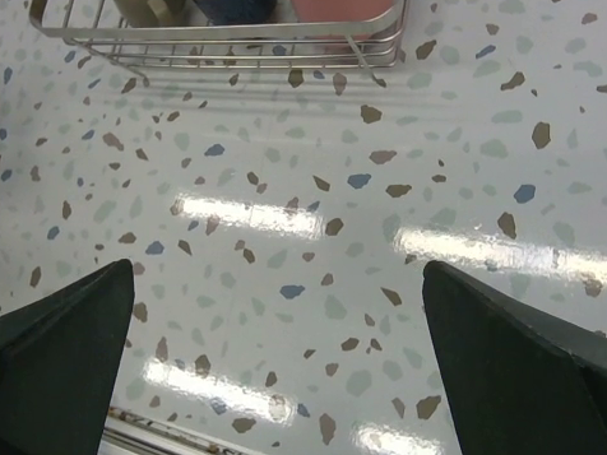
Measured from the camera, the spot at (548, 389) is 8.0 centimetres away.
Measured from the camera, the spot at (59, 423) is 10.1 centimetres away.
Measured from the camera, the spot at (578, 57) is 37.2 centimetres away.
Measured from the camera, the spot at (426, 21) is 41.3 centimetres away.
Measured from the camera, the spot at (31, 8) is 39.4 centimetres away.
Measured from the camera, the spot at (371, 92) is 41.5 centimetres away.
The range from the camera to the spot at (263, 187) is 42.6 centimetres.
